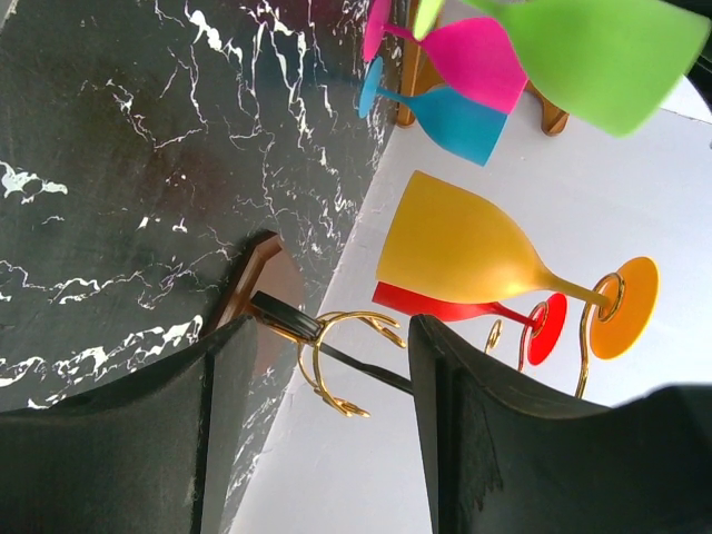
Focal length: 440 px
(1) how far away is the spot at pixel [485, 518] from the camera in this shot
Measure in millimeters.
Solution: 77 millimeters
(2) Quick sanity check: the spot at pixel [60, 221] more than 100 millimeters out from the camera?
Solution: yes
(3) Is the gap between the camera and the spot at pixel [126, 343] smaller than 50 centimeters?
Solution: yes
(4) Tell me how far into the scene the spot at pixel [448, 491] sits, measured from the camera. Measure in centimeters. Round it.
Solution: 9 centimeters
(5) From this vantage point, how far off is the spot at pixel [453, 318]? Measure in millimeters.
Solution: 419 millimeters
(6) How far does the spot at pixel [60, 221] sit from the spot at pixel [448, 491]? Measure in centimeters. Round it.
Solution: 17 centimeters
